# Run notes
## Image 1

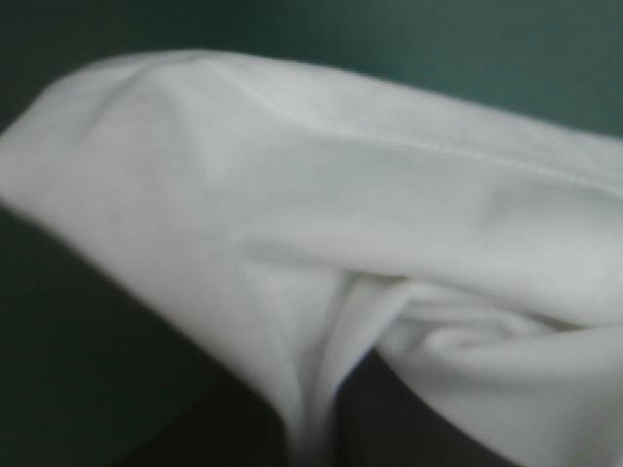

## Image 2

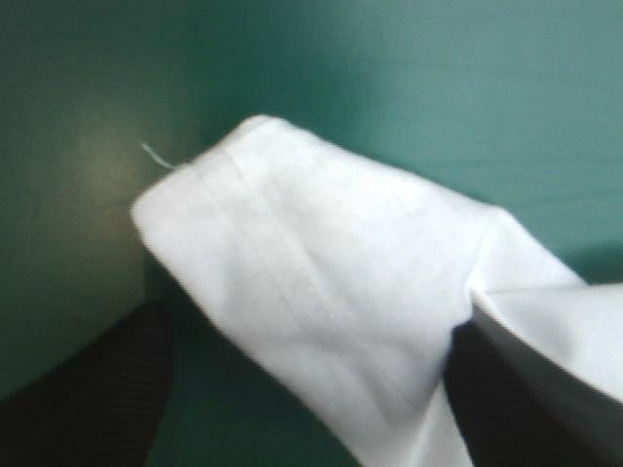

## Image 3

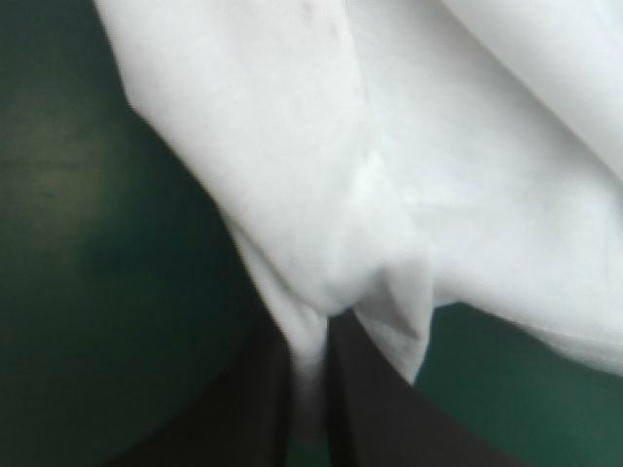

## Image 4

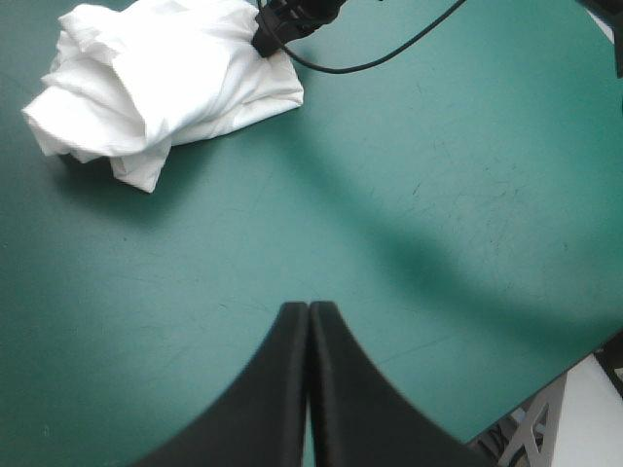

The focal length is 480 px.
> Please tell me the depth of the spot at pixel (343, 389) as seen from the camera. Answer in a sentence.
The spot at pixel (343, 389) sits 0.078 m from the camera.
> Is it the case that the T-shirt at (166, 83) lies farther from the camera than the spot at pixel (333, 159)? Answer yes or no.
no
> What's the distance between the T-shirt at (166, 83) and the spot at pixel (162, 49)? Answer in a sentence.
The distance from the T-shirt at (166, 83) to the spot at pixel (162, 49) is 0.035 m.
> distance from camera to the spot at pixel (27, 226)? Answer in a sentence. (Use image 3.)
Seen from the camera, the spot at pixel (27, 226) lies at a depth of 0.104 m.
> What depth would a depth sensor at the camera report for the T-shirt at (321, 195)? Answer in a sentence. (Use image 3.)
The distance from the camera to the T-shirt at (321, 195) is 0.103 m.
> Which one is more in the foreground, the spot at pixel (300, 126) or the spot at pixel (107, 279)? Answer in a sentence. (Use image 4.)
Comparing the spot at pixel (300, 126) with the spot at pixel (107, 279), the nearer to the camera is the spot at pixel (107, 279).
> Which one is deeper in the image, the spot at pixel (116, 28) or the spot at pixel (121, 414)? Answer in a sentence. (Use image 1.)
Between the spot at pixel (121, 414) and the spot at pixel (116, 28), the more distant from the lens is the spot at pixel (121, 414).
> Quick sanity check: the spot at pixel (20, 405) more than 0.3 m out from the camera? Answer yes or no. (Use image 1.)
no
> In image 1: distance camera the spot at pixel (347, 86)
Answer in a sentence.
The z-distance from the camera to the spot at pixel (347, 86) is 0.132 m.
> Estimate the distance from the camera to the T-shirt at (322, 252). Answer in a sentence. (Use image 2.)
From the lens, the T-shirt at (322, 252) is about 0.110 m away.
